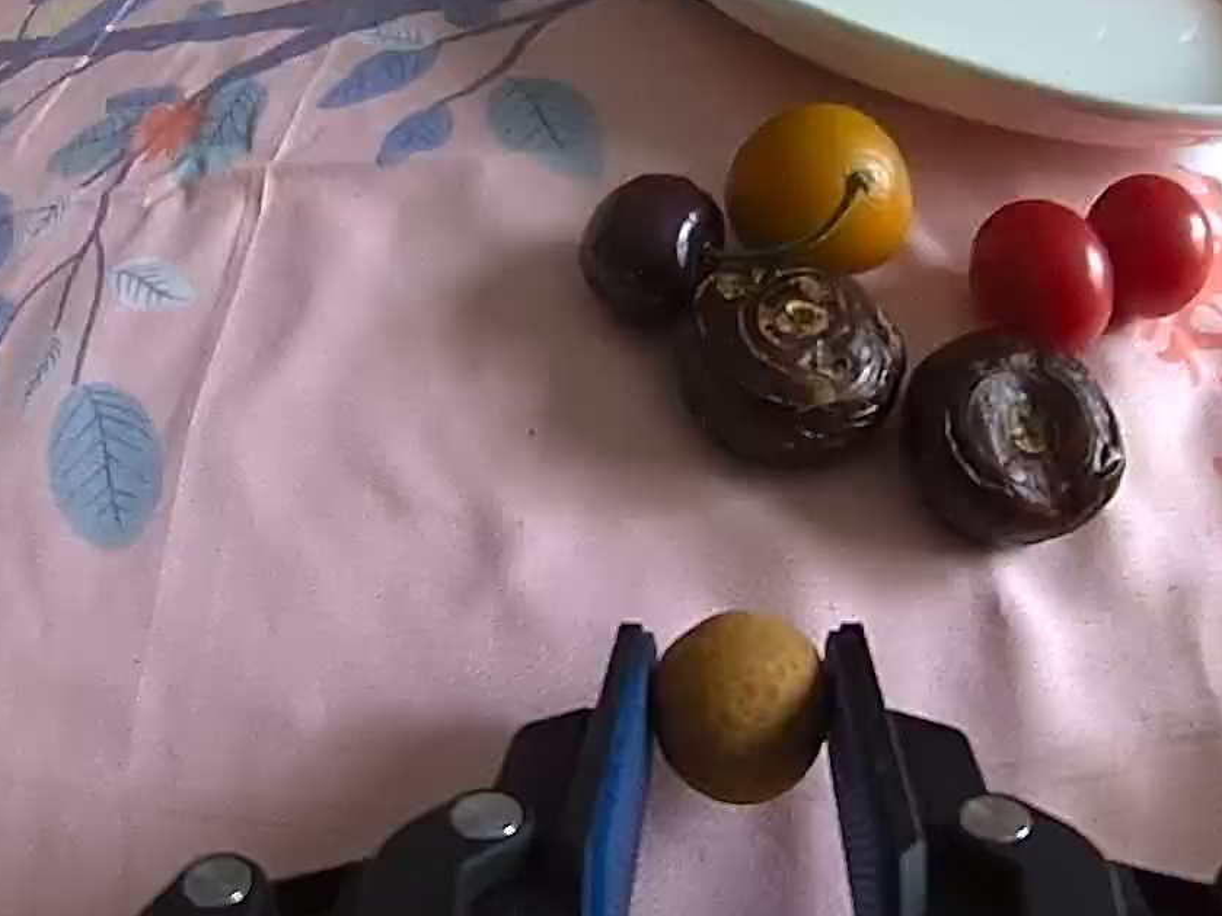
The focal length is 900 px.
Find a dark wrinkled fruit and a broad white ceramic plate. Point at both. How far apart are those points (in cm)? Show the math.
Dark wrinkled fruit: pixel (1014, 446), depth ≈ 14.6 cm
Broad white ceramic plate: pixel (950, 12), depth ≈ 23.7 cm
Offset in the image plane ≈ 12.4 cm
Depth offset = 23.7 − 14.6 = 9.1 cm
Distance = √(offset in the image plane² + depth offset²) = √(12.4² + 9.1²) = 15.4 cm
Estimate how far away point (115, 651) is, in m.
0.128
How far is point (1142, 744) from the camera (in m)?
0.135
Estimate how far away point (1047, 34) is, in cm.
23.7
